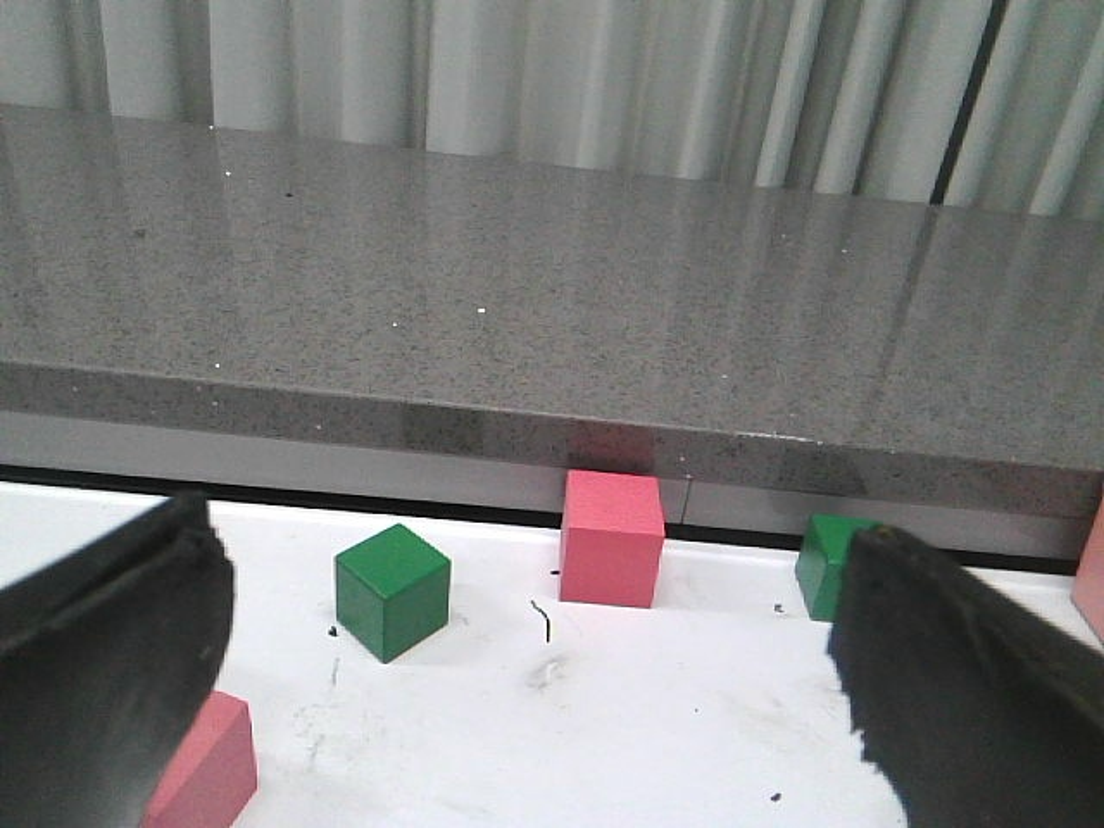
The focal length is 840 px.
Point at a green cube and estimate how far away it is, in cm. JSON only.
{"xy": [392, 577], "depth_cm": 46.9}
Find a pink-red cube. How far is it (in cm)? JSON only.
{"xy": [611, 533], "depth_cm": 50.5}
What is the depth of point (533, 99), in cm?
110.3
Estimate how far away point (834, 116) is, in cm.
109.0
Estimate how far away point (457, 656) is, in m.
0.488
